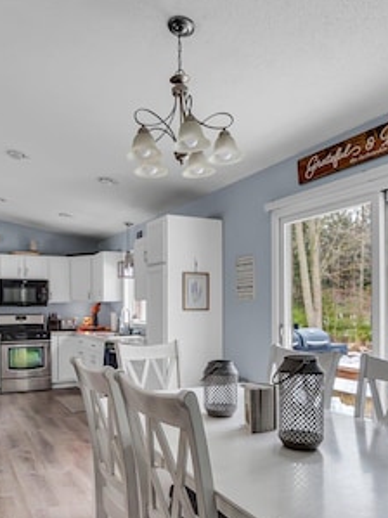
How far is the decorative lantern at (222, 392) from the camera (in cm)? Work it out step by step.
Opposite edges: (220, 358), (220, 418)
Actual size ≈ 25.5 cm
Size in the image = 418 - 358 = 60 px
Focal length ≈ 470 px
Depth = focal length * actual size / size in the image = 470 * 25.5 / 60 = 199.8 cm
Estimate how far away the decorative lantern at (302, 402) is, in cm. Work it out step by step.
Opposite edges: (298, 353), (301, 451)
Actual size ≈ 31.6 cm
Size in the image = sqrt((301 - 298)^2 + (451 - 353)^2) = 98 px
Depth = focal length * actual size / size in the image = 470 * 31.6 / 98 = 151.6 cm
